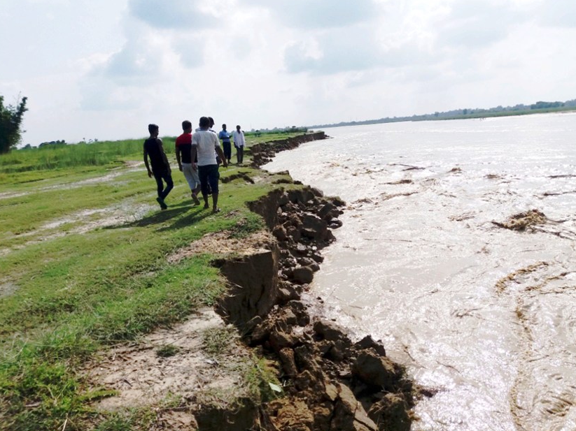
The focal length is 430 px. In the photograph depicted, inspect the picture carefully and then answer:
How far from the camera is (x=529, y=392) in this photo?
17.2 ft

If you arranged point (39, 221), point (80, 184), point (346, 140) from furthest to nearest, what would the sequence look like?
point (346, 140) → point (80, 184) → point (39, 221)

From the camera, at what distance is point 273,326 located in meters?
4.90

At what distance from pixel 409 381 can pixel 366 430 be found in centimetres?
135

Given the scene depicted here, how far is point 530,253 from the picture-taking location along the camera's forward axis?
33.0 feet

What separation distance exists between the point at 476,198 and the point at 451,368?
1194cm

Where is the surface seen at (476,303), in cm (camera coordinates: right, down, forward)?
(333, 156, 767)

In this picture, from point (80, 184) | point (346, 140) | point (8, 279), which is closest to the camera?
point (8, 279)

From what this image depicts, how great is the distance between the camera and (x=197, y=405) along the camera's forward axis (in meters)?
3.36

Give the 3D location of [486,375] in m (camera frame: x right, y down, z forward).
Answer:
(2.57, 2.07, 5.61)

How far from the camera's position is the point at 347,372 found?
4987 millimetres

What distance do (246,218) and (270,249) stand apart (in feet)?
4.58

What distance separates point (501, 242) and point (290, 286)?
634 centimetres

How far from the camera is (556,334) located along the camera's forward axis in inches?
255

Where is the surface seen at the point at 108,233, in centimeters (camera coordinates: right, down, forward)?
(-355, 36, 850)

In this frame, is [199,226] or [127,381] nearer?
[127,381]

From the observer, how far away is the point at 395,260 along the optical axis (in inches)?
399

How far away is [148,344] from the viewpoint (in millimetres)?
4093

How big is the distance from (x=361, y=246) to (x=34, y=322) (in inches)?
320

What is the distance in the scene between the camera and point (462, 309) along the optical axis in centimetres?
749

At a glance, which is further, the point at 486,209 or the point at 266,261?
the point at 486,209

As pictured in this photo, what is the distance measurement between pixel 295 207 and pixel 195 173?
13.1 feet
